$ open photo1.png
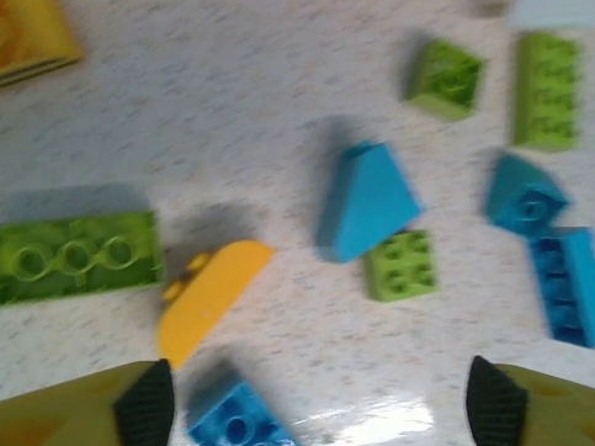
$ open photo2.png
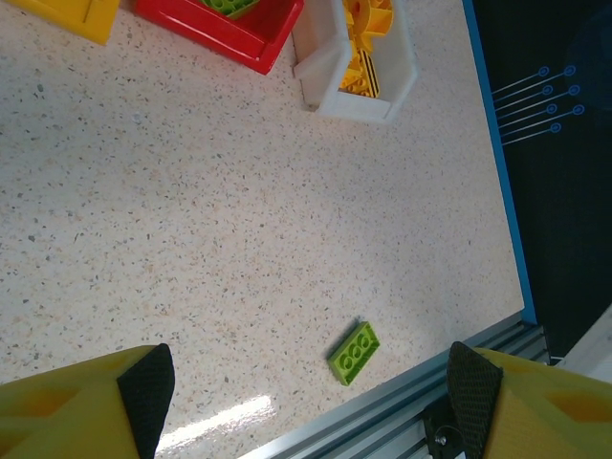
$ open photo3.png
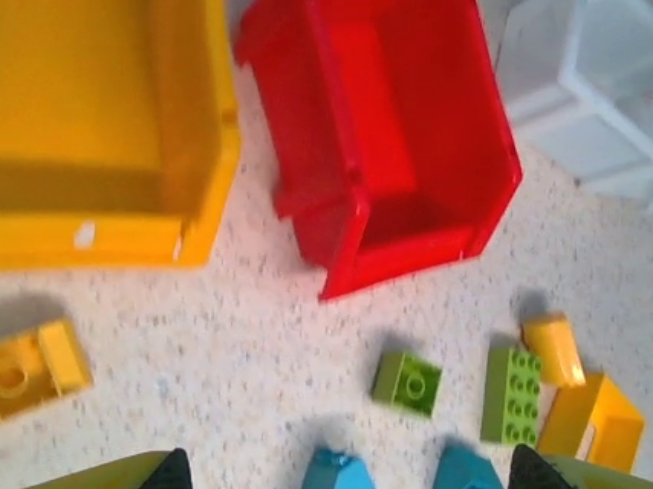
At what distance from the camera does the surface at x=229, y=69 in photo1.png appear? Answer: Somewhere near 23.2 cm.
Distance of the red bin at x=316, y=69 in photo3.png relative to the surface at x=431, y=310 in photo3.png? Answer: Estimated: 18.2 cm.
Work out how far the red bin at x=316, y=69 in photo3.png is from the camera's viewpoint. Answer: Roughly 27.6 cm.
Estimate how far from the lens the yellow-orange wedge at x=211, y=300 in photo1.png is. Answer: Looks like 19.6 cm.
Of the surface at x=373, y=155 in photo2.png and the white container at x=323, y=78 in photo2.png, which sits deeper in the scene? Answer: Looks like the surface at x=373, y=155 in photo2.png.
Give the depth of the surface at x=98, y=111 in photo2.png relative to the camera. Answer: Around 27.7 cm.
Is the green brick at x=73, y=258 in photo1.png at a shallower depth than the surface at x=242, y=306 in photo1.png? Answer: Yes.
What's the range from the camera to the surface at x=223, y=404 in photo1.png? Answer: I'd estimate 21.0 cm.
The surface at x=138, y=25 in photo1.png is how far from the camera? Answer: Roughly 22.2 cm from the viewpoint.
